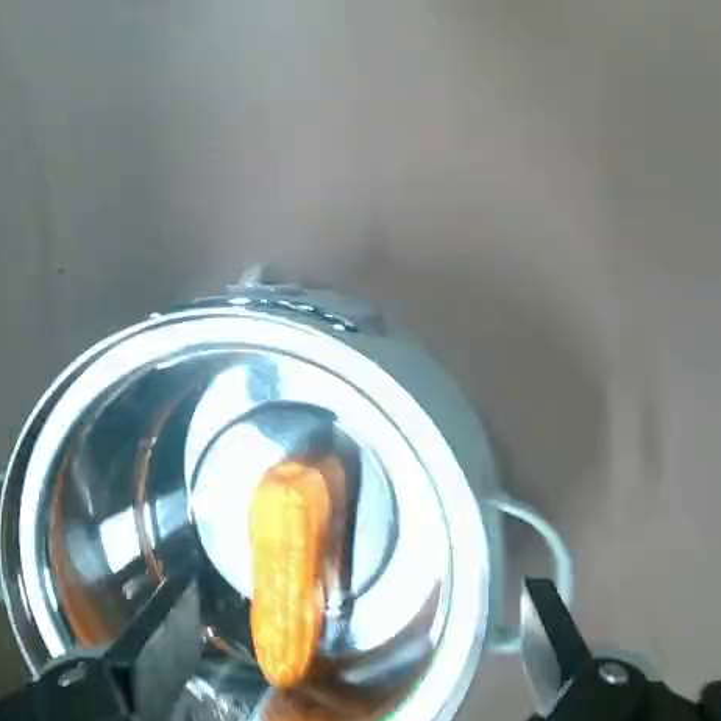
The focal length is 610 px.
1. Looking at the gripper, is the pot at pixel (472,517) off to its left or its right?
right
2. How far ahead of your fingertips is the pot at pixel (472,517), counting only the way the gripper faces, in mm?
94
